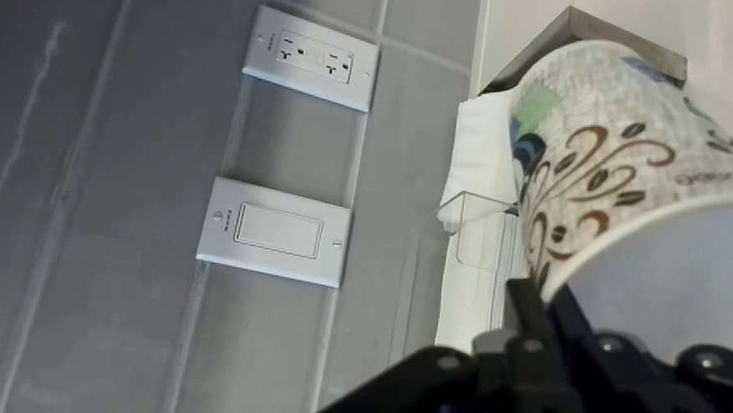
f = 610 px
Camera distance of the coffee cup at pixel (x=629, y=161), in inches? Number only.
5.9
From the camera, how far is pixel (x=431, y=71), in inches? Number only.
24.9
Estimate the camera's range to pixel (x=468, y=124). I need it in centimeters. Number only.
57.4
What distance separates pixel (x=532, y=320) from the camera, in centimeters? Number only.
13.7
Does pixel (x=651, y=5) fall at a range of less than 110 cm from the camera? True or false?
True
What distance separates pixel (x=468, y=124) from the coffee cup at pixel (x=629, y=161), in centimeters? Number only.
43.0
